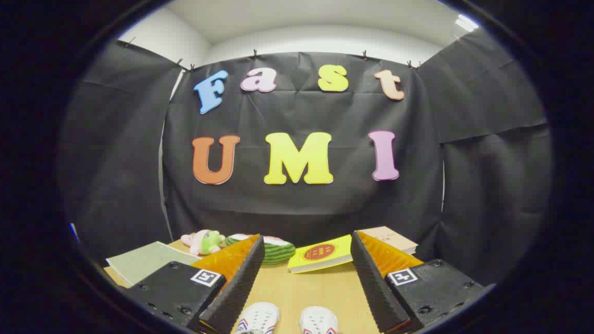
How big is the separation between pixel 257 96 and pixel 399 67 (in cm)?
97.5

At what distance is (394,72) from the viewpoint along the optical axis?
0.779m

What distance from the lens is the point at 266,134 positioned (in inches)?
33.61

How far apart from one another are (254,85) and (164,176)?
34.78 inches

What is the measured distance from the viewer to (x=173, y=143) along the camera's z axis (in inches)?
32.74

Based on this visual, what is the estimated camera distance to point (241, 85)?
0.874m

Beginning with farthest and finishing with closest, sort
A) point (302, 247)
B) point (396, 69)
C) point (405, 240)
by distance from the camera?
1. point (396, 69)
2. point (302, 247)
3. point (405, 240)

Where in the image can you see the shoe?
(256, 325)

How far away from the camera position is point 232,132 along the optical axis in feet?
2.844

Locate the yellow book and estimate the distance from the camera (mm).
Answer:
(321, 253), 537 mm

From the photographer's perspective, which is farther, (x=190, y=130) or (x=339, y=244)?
(x=190, y=130)

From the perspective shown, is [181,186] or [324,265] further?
[181,186]

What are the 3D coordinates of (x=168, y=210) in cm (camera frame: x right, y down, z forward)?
(-88.1, 33.5, 83.9)

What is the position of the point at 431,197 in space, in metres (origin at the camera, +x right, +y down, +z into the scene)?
(0.757, 0.196, 0.697)

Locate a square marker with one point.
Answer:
(205,277)

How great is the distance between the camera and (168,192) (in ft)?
2.782

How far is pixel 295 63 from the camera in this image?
0.863m

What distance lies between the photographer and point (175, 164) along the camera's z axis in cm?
83.2

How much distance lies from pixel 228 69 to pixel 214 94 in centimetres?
25.5

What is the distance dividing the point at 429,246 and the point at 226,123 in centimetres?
150.4
